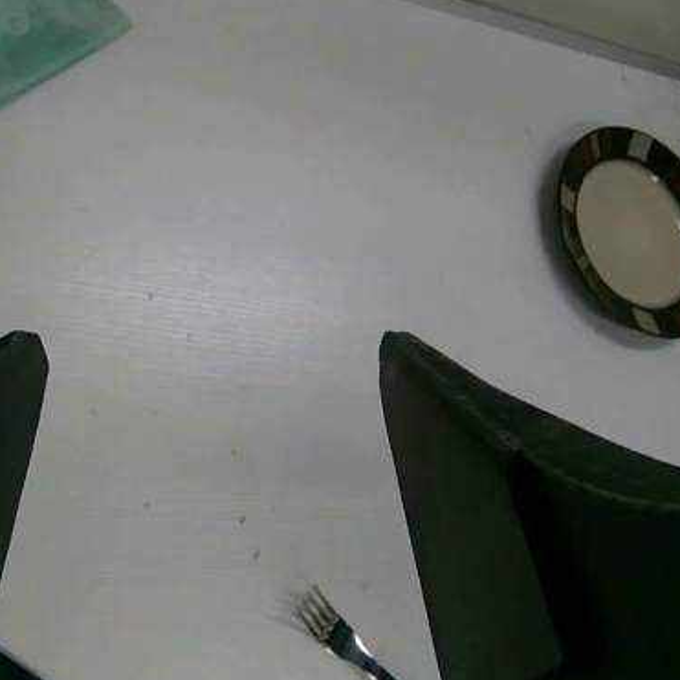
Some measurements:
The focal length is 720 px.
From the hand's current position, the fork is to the right.
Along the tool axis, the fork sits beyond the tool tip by 1.9 inches.
